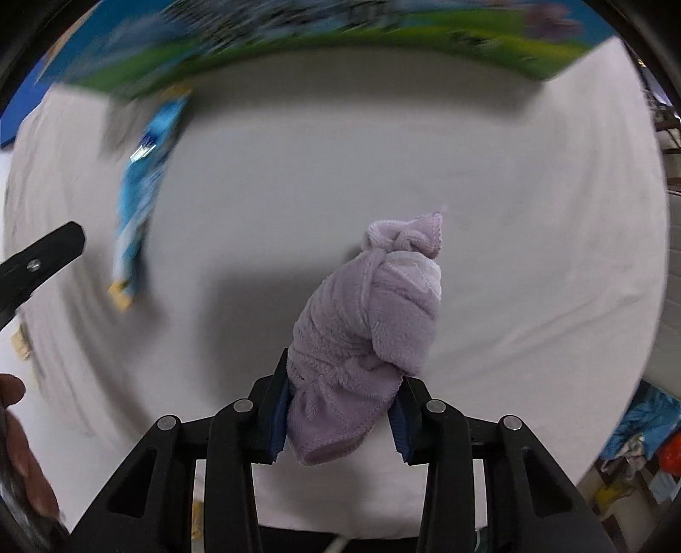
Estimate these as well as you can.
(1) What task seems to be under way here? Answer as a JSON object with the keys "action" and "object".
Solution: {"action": "gripping or handling with a two-jawed gripper", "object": "bundled lilac cloth"}
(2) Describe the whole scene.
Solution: Seen from above, a black two-jawed gripper has a bundled lilac cloth between its jaws over a surface covered in pale fabric. A blue packet with yellowish ends lies to the left, and something with a blue and green picture runs along the top. Part of a hand and a black bar show at the left edge, and there is some colourful clutter at the lower right.
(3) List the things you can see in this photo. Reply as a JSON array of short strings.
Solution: ["bundled lilac cloth", "black gripper jaws", "blue wrapper-like packet with yellowish ends", "colourful box or panel with a blue and green picture", "pale cloth-covered surface", "part of a hand", "black bar with a screw", "colourful clutter at the lower right"]
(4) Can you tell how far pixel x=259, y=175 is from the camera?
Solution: 13.7 cm
